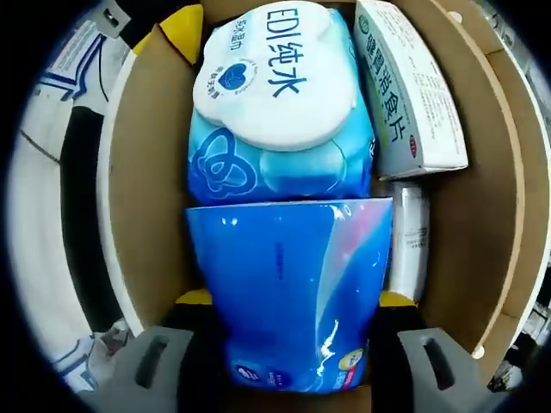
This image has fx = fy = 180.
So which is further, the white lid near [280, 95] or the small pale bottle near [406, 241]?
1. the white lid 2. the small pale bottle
2
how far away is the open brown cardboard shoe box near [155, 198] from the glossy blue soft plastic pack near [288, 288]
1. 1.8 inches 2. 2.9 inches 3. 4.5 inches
2
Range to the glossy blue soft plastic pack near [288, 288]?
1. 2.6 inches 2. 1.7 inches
1
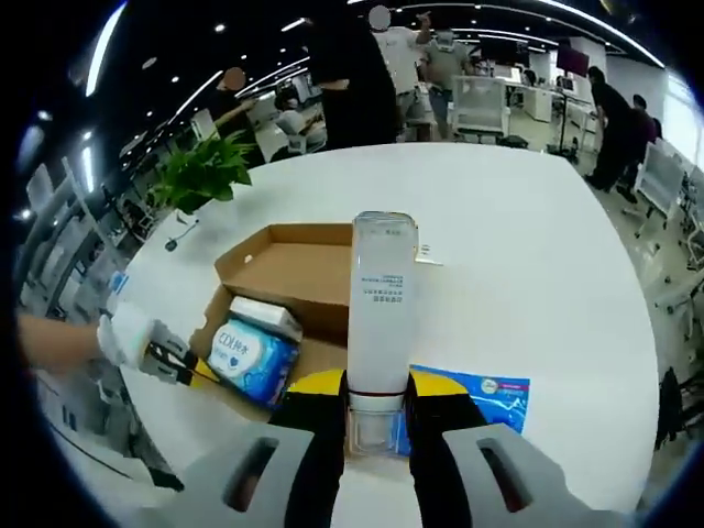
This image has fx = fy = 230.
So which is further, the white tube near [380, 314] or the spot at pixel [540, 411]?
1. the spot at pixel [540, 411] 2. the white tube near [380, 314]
1
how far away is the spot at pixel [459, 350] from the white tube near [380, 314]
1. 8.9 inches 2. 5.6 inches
1
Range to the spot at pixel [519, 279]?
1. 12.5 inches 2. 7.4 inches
1
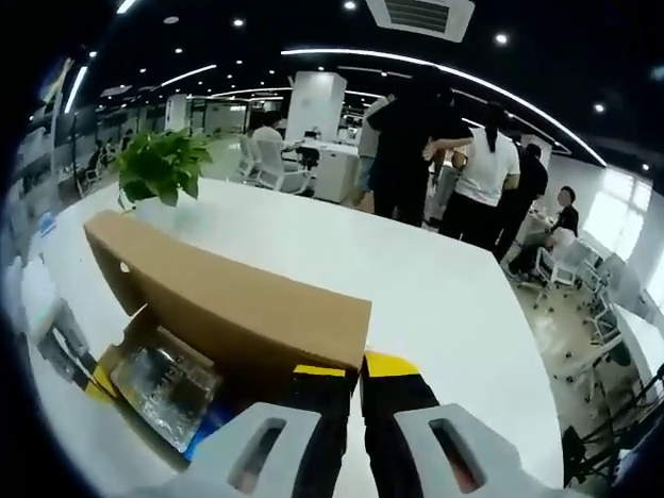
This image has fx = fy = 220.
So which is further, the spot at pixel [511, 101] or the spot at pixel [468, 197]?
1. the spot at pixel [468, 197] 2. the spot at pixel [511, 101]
2
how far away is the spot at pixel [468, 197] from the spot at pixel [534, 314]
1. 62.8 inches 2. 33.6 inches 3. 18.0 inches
1
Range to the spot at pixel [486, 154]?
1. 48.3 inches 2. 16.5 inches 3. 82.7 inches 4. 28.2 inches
1
